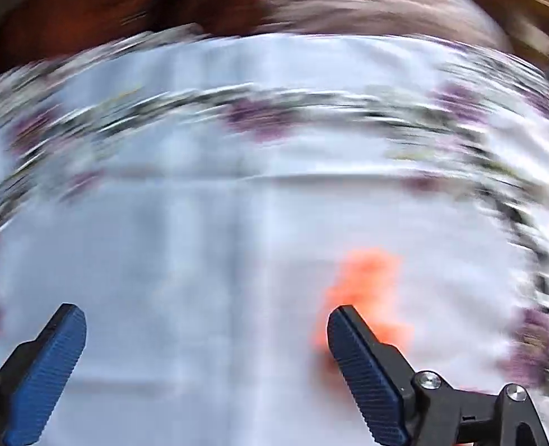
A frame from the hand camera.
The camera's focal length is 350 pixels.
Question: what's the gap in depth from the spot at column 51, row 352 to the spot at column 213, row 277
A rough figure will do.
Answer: Looks like 13 cm.

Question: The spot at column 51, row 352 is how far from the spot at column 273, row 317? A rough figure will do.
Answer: Estimated: 14 cm.

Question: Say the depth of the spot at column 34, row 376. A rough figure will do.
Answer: Around 6 cm.

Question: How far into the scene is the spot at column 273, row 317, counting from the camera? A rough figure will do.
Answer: Approximately 20 cm.

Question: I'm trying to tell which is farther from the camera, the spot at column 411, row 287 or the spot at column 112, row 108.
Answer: The spot at column 112, row 108 is further away.

